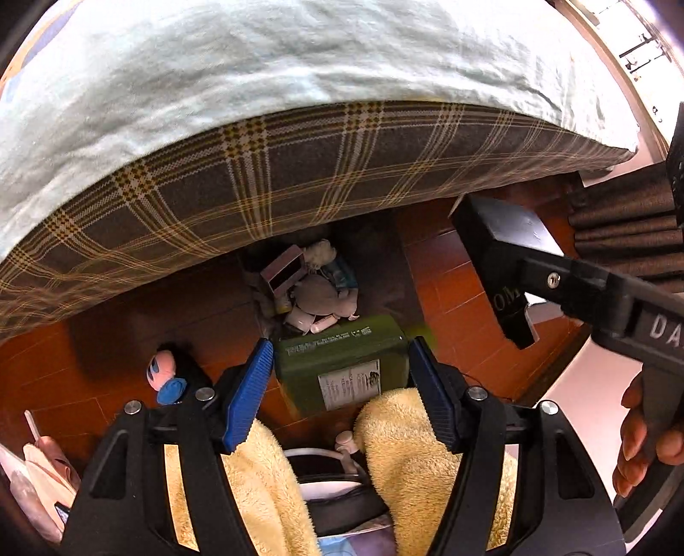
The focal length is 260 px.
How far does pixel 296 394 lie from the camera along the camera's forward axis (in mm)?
106

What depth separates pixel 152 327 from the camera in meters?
0.437

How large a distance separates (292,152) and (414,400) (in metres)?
0.450

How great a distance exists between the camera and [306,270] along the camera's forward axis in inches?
18.10

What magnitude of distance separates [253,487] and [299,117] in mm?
388

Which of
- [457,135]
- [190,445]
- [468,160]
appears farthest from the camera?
[468,160]

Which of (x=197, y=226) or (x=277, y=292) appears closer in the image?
(x=197, y=226)

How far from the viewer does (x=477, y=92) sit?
0.077 metres

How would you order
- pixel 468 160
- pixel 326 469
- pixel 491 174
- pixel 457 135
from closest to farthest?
1. pixel 457 135
2. pixel 468 160
3. pixel 491 174
4. pixel 326 469

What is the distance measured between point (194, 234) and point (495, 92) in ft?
0.496

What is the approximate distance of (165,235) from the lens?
0.096 meters

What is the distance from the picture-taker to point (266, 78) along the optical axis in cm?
5.4

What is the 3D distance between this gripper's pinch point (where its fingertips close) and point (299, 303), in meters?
0.333

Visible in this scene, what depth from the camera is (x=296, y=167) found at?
0.090 m

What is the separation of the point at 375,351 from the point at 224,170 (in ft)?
0.303

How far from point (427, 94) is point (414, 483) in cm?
38.5

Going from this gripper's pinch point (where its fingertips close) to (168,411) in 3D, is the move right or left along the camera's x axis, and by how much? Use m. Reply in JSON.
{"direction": "left", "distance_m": 0.062}

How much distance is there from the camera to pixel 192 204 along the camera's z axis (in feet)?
0.278

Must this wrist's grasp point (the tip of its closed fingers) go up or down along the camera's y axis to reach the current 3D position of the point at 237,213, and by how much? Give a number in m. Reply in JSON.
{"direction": "up", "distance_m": 0.062}

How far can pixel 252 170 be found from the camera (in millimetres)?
83

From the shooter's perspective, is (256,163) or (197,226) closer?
(256,163)

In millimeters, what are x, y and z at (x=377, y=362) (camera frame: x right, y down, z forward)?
(15, 38, 111)

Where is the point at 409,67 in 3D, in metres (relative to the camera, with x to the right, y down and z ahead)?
(0.022, -0.068, 0.064)

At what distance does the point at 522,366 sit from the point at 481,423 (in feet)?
2.859

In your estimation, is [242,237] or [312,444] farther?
[312,444]

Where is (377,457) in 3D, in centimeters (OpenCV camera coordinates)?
(5.5, 28.2, 33.5)

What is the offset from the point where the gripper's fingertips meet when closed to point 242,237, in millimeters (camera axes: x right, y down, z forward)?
(-56, -56, 10)
